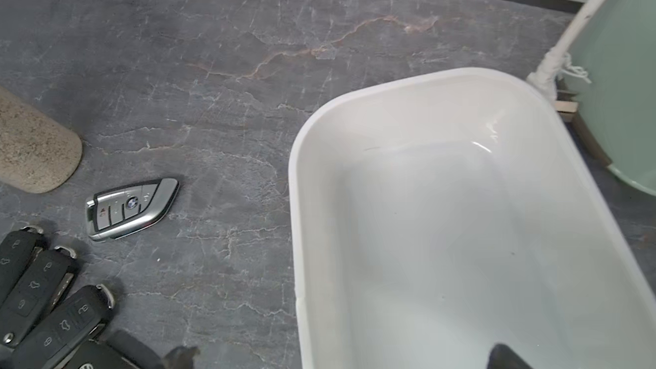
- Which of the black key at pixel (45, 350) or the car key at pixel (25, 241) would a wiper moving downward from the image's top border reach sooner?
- the car key
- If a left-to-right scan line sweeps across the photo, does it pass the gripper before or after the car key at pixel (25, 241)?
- after
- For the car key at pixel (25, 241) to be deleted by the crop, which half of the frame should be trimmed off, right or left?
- left
